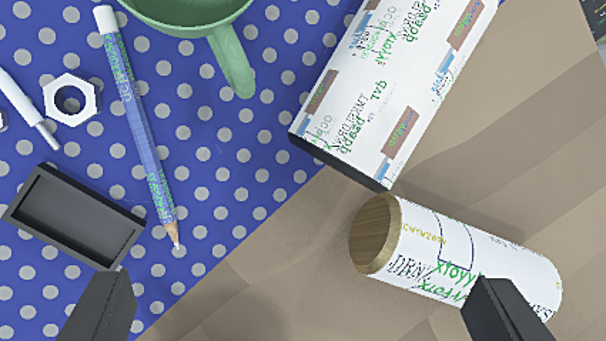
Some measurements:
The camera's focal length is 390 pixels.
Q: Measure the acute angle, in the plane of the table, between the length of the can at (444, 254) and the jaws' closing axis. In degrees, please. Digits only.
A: 22
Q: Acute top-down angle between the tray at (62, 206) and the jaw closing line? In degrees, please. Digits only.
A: 34
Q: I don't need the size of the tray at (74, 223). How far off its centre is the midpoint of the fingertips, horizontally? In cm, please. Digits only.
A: 9.8
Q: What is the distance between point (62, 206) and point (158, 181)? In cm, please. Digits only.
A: 5.8
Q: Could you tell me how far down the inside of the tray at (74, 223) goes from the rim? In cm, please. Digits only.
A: 0.8
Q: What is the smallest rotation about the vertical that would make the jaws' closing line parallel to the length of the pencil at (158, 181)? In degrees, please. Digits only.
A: 74
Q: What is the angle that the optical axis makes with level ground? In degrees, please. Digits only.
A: 71
